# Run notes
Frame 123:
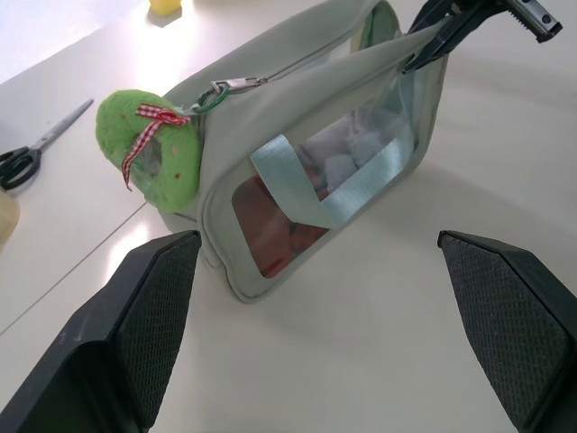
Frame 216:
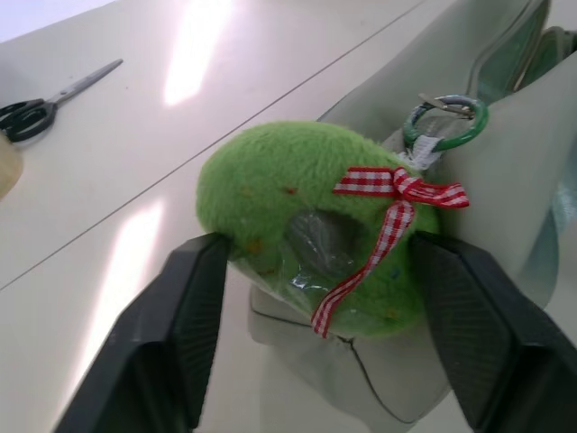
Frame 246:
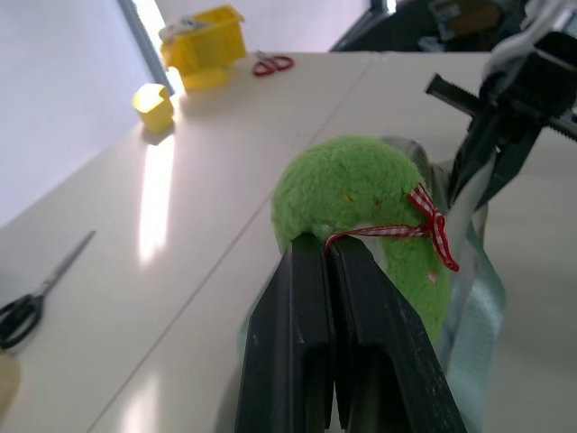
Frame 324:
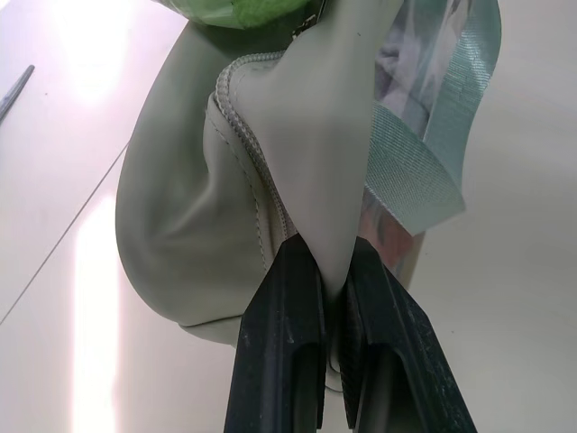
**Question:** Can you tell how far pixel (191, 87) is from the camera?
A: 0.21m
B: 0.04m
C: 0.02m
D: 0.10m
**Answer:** D

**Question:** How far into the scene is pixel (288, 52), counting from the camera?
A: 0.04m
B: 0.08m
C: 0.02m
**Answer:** B

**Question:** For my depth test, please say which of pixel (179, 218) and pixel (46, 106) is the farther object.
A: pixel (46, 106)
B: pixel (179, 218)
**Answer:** A

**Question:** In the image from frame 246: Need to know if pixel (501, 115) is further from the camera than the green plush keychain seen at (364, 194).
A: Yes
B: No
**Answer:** A

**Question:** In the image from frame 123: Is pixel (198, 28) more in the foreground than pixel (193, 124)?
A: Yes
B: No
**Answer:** B

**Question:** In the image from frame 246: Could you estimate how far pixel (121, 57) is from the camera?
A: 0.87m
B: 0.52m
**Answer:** A

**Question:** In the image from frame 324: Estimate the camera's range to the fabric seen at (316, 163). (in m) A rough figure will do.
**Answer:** 0.07m

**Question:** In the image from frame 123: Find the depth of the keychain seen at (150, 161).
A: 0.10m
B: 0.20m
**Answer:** B

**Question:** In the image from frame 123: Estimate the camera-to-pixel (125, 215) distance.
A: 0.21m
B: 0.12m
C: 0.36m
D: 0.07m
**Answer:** C

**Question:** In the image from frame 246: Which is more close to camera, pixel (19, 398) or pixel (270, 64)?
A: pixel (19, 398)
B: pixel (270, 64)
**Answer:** A

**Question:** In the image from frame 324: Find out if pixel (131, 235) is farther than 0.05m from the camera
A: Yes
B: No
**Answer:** A

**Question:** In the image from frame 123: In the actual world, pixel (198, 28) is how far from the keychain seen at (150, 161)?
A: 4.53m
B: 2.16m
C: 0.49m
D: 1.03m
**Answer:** C

